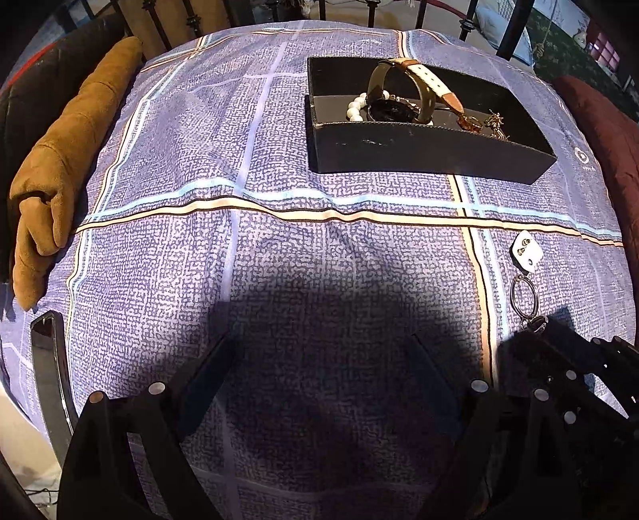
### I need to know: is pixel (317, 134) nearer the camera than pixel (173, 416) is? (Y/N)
N

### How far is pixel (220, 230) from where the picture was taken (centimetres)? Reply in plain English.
Maybe 13.1 cm.

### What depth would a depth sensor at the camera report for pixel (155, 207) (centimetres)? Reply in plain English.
Roughly 13.9 cm.

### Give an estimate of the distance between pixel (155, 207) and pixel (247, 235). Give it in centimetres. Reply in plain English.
Best guess: 7.8 cm.

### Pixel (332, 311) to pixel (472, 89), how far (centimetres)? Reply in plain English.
About 23.5 cm, straight-line.

